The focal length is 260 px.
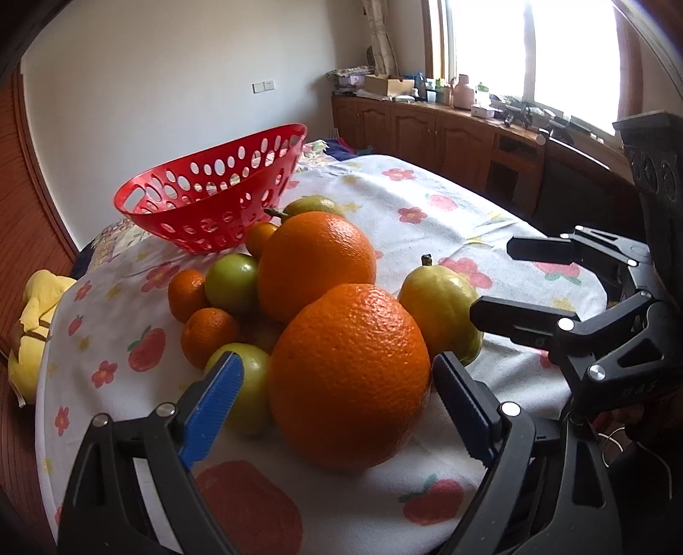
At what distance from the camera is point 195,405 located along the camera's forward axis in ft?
0.227

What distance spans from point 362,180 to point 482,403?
36.2cm

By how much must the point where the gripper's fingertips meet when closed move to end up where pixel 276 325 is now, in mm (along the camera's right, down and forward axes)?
(-48, -2, 68)

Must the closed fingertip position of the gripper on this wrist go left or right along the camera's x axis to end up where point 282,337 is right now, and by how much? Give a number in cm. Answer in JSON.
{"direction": "left", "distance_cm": 2.5}

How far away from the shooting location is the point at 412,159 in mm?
1498

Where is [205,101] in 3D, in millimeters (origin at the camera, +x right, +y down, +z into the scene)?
(-974, -1323, 1379)

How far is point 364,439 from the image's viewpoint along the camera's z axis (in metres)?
0.085

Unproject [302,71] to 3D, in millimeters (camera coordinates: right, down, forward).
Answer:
(-295, -1697, 1585)

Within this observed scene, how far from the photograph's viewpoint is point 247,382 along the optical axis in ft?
0.401

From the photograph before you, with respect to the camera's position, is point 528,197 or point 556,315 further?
point 528,197

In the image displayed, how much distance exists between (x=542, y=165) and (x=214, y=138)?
2026 mm

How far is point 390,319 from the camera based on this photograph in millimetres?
104

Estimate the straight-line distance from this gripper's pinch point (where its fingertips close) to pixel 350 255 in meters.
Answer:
0.056

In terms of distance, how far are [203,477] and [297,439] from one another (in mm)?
87

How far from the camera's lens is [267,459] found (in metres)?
0.125

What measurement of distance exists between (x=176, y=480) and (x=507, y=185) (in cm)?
163.0

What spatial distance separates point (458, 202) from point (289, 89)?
203.4 cm

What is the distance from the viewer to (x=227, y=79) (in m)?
1.353

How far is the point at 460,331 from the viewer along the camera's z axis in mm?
125

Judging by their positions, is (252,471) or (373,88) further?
(373,88)

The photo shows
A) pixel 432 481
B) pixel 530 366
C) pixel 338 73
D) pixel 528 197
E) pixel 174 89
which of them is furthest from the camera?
pixel 338 73

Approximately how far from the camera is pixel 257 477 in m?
0.116

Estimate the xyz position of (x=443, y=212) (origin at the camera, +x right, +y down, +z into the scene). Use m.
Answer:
(0.130, -0.088, 0.300)

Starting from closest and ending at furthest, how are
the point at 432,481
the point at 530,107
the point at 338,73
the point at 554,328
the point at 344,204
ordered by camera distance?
the point at 554,328 → the point at 432,481 → the point at 344,204 → the point at 530,107 → the point at 338,73

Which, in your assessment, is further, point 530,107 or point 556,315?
point 530,107

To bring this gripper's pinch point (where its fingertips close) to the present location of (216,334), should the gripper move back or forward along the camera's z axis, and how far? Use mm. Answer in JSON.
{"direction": "forward", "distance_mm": 21}

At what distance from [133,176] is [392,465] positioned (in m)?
2.218
